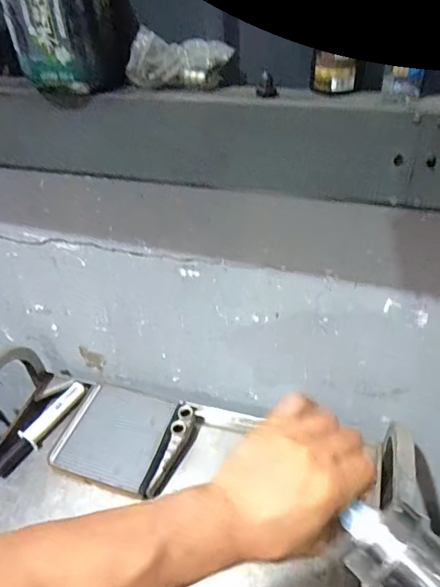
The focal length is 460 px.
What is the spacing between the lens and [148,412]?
886 millimetres

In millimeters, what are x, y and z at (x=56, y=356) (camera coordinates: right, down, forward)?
(-371, 144, 1045)

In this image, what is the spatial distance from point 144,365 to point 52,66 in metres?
0.614

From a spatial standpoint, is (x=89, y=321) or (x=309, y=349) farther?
(x=89, y=321)

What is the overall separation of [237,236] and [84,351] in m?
0.511

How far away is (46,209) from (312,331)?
0.473 metres

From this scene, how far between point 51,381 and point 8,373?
40.9cm

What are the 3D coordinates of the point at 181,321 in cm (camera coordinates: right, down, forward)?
(-7.0, 5.0, 83.8)

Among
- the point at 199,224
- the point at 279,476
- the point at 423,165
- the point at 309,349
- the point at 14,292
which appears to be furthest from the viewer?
the point at 14,292

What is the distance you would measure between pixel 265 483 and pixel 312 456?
0.039m

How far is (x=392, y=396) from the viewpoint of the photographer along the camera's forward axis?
80.1 cm

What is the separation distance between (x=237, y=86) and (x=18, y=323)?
2.342ft

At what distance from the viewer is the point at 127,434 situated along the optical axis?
867 mm

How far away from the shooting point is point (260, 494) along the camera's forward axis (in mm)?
307

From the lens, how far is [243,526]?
0.984 ft

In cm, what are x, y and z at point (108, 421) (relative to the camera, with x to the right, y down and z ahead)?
(-21.8, 25.0, 89.6)

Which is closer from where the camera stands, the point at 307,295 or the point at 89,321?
the point at 307,295

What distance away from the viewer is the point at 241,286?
73.1 cm

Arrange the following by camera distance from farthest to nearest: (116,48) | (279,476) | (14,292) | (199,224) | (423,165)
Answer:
(14,292) → (199,224) → (116,48) → (423,165) → (279,476)

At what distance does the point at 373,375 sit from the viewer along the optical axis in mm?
782

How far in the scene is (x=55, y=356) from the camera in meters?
1.045

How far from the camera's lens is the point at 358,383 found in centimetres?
80.4
